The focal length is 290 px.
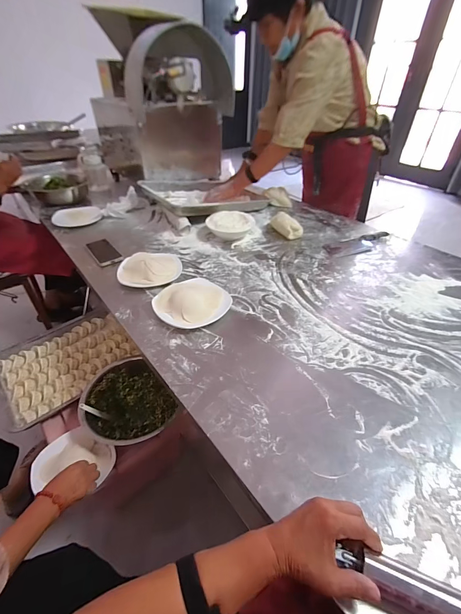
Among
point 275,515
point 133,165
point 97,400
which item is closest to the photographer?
point 275,515

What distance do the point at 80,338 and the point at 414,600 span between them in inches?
42.41

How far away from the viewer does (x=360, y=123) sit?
102.1cm

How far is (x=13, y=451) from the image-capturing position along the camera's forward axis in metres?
0.86

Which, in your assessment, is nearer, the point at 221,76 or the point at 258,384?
the point at 258,384

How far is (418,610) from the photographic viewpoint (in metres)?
0.30

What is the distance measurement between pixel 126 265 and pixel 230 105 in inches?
33.16

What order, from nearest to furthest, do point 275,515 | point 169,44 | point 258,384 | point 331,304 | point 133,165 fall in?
point 275,515 < point 258,384 < point 331,304 < point 169,44 < point 133,165

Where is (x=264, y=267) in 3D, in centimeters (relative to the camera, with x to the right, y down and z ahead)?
(10.4, -12.1, 88.4)

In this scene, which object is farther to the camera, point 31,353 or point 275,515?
point 31,353

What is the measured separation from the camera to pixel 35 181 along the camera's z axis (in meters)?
1.22

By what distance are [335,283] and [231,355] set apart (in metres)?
0.40

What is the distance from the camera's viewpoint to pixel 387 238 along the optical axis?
1061 millimetres

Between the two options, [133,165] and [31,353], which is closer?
[31,353]

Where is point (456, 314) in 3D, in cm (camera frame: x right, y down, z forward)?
(56.5, 2.0, 71.8)

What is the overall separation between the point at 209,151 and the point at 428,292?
3.478 ft

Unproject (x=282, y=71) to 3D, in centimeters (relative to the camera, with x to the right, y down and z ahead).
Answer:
(18.5, -83.9, 102.1)

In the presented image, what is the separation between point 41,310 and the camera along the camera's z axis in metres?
1.36

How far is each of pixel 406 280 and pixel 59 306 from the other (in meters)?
1.56

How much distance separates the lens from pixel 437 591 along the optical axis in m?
0.31

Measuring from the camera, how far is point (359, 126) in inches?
40.40

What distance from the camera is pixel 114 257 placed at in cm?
91.8

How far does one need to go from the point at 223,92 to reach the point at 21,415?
134.4 cm
